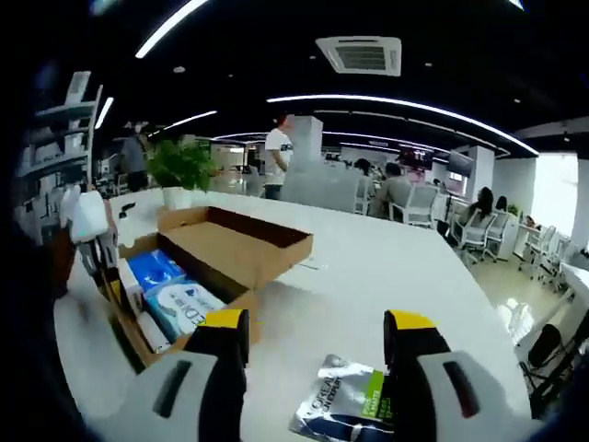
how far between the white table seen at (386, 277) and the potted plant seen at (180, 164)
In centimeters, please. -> Looks like 84.3 cm.
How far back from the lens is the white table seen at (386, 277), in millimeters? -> The depth is 428 mm.
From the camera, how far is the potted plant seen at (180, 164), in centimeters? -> The depth is 65.6 cm.
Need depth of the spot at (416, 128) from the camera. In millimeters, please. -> 4036 mm or so.
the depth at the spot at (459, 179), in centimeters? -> Estimated at 293.6 cm.
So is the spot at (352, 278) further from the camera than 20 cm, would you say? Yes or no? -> yes
